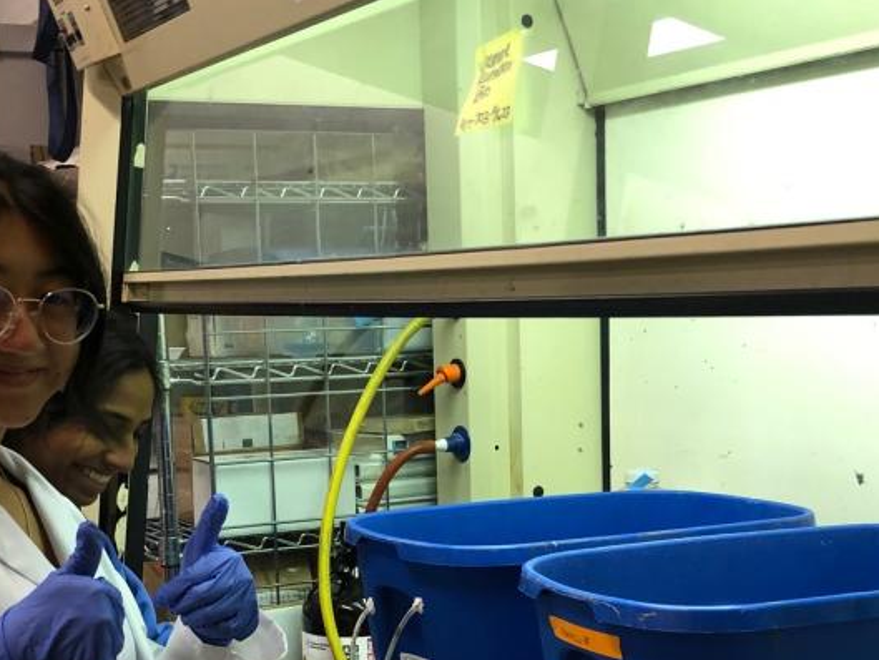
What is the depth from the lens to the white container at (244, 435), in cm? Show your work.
Edge pixels: (199, 435), (300, 430)
Physical size parallel to the image plane ≈ 17.2 cm
Size in pixels = sqrt((300 - 199)^2 + (435 - 430)^2) = 101 px
Focal length ≈ 1330 px
Depth = focal length * physical size / size in pixels = 1330 * 17.2 / 101 = 226.5 cm
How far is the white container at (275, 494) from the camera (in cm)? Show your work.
Edge pixels: (193, 501), (353, 488)
Physical size parallel to the image plane ≈ 27.5 cm
Size in pixels = sqrt((353 - 193)^2 + (501 - 488)^2) = 161 px
Depth = focal length * physical size / size in pixels = 1330 * 27.5 / 161 = 227.2 cm
